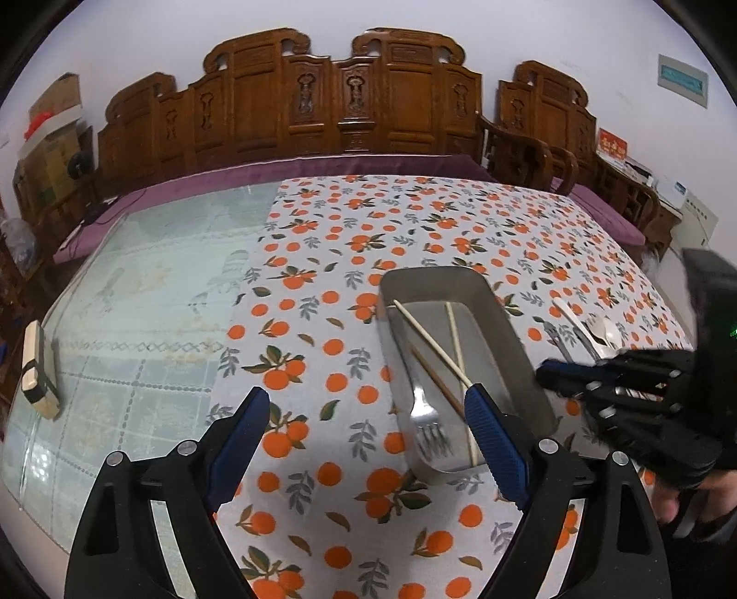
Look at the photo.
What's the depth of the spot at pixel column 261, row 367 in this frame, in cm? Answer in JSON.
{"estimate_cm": 27.3}
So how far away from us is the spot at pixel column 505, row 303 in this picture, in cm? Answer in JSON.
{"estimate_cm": 34.4}
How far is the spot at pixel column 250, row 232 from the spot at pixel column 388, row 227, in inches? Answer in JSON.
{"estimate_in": 9.4}
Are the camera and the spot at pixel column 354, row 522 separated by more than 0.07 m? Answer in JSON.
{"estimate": true}
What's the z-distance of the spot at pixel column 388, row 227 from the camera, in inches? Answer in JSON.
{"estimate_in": 18.0}
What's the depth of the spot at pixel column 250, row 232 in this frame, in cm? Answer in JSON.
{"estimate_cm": 45.0}
